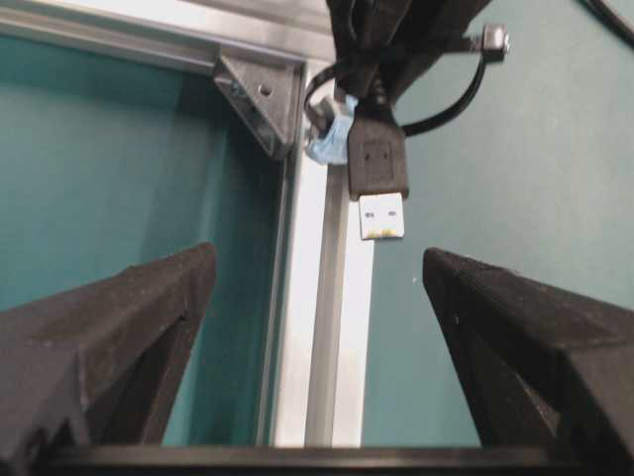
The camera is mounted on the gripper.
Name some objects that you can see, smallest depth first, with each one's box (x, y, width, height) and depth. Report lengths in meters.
- black USB connector: [348, 81, 61, 158], 0.172 m
- black cable: [402, 58, 84, 79], 0.205 m
- light blue plastic piece: [307, 95, 51, 70], 0.209 m
- metal corner bracket: [213, 53, 88, 107], 0.216 m

